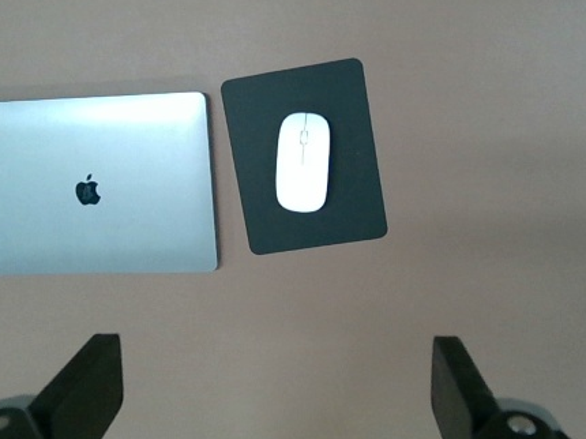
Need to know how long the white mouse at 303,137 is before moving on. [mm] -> 112 mm.
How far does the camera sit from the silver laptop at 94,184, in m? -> 0.623 m.
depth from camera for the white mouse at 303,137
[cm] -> 58.7 cm.
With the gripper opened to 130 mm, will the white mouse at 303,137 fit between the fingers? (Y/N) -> Y.
